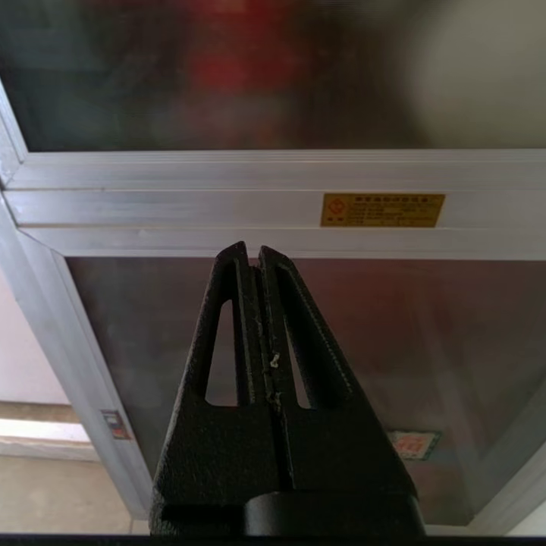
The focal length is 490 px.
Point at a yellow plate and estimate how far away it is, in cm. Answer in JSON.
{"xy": [381, 209], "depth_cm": 37.5}
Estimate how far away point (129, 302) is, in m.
0.497
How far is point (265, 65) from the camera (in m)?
0.317
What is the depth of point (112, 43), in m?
0.316
